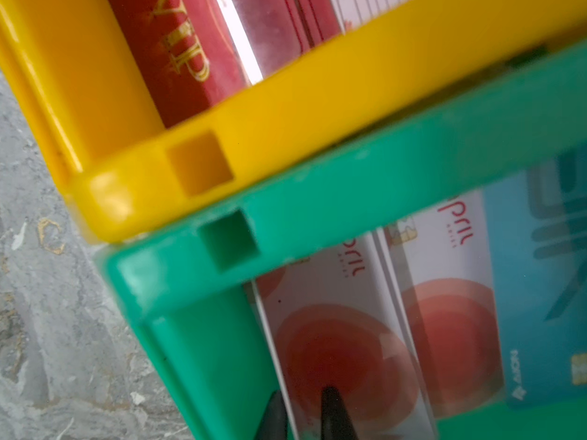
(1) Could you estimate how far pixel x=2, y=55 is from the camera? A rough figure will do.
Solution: I'd say 8 centimetres.
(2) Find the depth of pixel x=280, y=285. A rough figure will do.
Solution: The camera is 11 centimetres from pixel x=280, y=285.
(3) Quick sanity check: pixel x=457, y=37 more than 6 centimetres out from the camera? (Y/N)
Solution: N
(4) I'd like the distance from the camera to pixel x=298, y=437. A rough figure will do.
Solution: Its depth is about 11 centimetres.
